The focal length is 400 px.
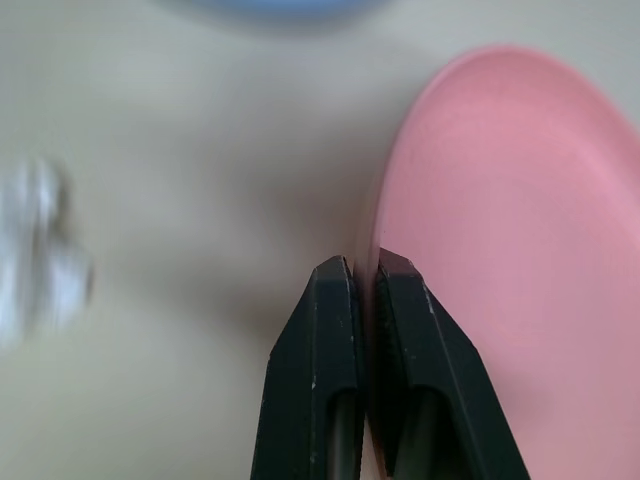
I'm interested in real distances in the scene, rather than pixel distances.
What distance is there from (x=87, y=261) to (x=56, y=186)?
33 mm

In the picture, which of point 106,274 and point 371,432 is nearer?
point 371,432

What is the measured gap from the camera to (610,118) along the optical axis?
17.0 centimetres

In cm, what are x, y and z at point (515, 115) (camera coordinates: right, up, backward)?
(7.7, 4.8, -15.3)

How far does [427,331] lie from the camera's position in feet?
0.21

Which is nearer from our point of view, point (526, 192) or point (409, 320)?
point (409, 320)

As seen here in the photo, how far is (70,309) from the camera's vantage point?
133 mm

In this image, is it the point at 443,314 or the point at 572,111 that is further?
the point at 572,111

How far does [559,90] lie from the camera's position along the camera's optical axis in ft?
0.51

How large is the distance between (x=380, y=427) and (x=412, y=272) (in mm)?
28

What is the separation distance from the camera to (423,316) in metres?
0.07

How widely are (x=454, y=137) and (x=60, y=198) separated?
0.477ft

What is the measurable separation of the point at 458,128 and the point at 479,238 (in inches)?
1.53

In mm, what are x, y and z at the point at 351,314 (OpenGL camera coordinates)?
(6, -13, -69)

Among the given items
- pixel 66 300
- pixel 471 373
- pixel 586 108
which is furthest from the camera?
pixel 586 108

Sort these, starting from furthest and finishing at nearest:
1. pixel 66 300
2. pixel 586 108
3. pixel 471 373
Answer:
pixel 586 108, pixel 66 300, pixel 471 373

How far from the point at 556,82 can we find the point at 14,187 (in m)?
0.21

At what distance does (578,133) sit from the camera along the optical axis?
170mm

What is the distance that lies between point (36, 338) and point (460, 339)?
0.13 meters

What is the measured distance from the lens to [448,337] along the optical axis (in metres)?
0.07

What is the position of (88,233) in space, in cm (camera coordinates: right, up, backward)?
(-8.4, 0.2, -14.5)

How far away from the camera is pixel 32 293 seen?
5.14 inches

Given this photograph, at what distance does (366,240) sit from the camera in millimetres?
91
